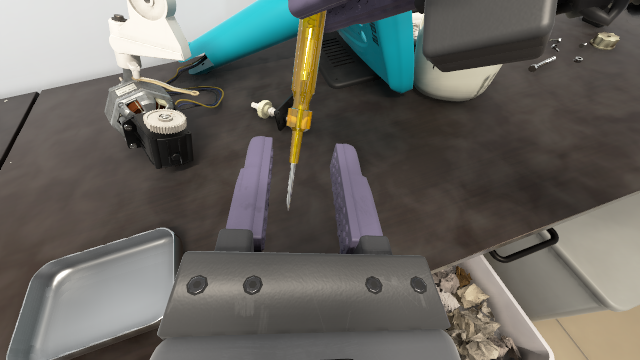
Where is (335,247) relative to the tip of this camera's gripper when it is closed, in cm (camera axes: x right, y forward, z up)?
(2.5, 12.9, -8.3)

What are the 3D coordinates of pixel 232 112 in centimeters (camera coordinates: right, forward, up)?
(-13.5, 38.8, 10.4)

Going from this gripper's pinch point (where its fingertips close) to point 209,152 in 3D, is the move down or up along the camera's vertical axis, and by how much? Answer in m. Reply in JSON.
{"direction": "up", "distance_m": 0.023}

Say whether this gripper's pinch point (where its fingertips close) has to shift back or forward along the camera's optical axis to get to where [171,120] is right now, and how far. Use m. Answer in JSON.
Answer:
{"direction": "forward", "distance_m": 0.141}

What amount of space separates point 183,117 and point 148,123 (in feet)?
0.112

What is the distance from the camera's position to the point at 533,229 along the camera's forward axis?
0.848 ft

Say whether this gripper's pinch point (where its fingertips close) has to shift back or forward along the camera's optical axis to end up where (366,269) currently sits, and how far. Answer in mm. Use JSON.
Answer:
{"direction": "back", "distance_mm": 59}

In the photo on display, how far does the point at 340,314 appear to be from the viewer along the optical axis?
6.1 centimetres

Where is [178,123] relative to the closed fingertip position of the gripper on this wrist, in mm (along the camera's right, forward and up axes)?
(-142, 139, 46)

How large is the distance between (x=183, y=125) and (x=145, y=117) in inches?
1.40

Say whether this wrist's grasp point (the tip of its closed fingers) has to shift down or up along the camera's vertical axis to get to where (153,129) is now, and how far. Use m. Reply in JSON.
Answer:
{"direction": "up", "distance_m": 0.038}

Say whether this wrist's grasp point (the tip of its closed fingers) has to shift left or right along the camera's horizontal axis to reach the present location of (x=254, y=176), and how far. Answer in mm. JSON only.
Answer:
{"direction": "left", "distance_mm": 17}

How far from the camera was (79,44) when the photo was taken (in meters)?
0.427

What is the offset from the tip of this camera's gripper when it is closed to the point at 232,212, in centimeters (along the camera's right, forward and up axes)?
(-2.2, -4.2, -2.5)

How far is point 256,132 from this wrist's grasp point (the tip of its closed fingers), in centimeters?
25.1

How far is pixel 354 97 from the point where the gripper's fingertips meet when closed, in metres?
0.296

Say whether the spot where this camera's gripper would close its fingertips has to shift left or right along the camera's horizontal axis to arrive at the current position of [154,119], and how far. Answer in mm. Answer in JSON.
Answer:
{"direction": "left", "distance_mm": 166}

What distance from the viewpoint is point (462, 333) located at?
0.769m

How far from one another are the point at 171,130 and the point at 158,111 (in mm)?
36

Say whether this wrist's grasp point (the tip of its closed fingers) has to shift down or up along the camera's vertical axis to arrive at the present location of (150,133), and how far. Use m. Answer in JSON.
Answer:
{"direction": "up", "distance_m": 0.036}
